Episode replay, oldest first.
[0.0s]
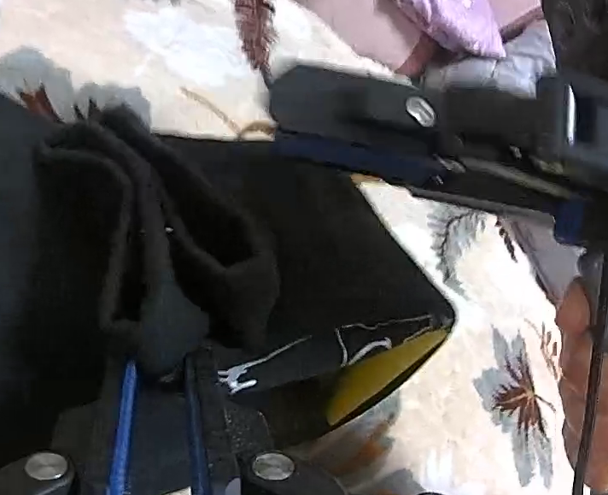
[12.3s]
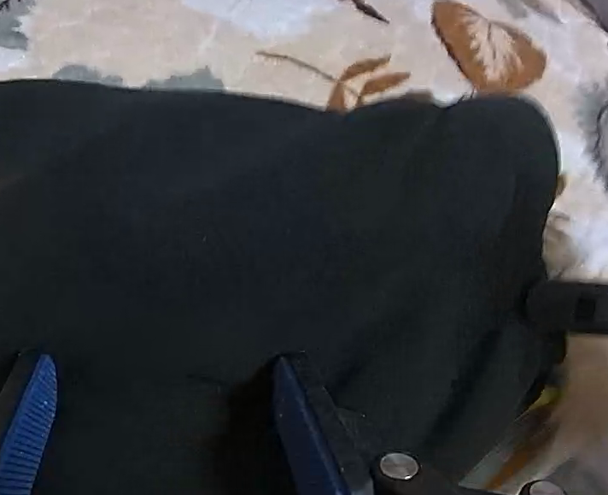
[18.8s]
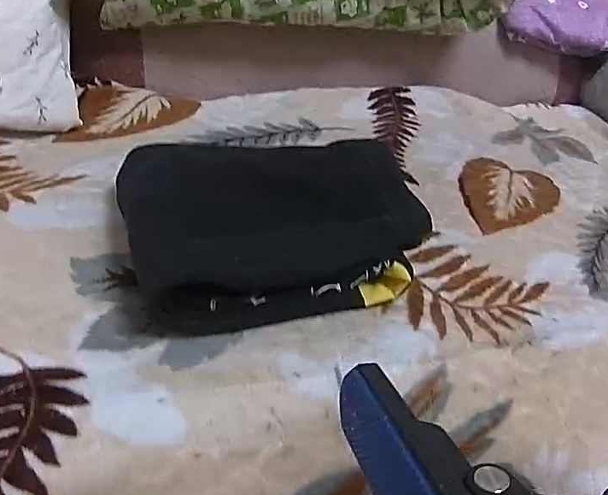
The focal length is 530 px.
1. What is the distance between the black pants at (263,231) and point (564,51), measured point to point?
roughly 647 mm
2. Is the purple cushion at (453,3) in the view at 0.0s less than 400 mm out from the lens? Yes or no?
no
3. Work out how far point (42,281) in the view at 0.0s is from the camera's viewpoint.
roughly 123 mm
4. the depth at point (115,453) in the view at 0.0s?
roughly 79 mm
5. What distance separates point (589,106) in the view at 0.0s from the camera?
roughly 96 mm
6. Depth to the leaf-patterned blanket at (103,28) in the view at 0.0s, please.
roughly 283 mm
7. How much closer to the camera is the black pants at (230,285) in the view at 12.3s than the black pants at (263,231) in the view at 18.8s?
202 mm
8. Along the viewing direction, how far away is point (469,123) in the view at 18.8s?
roughly 640 mm
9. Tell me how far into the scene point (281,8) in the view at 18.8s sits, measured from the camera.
roughly 518 mm
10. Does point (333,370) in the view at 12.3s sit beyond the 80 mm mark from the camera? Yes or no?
yes
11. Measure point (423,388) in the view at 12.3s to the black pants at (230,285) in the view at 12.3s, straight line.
roughly 60 mm
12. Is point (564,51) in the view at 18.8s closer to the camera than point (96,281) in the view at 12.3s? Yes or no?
no
